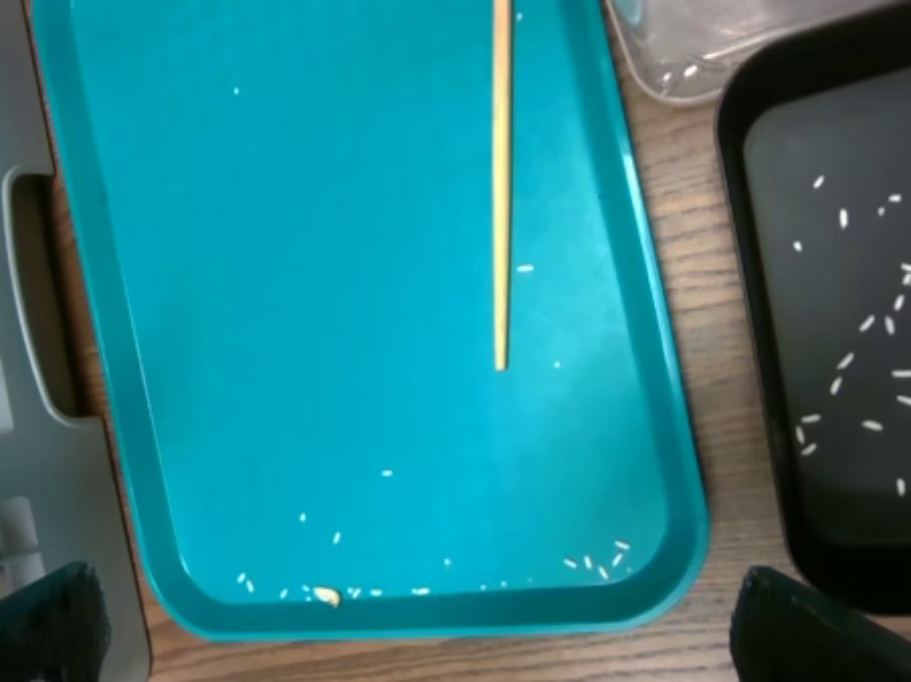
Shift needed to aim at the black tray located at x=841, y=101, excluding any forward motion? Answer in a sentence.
Go 15.0 cm right and 5.9 cm up.

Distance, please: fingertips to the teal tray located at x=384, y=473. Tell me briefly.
About 22.5 cm.

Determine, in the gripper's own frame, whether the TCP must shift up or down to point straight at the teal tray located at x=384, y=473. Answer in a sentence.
It's down in the gripper's frame.

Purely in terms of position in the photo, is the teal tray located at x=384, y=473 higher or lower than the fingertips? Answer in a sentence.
In the photo, the teal tray located at x=384, y=473 appears higher than the fingertips.

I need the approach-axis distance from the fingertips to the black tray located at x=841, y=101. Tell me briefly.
Still 17.8 cm.

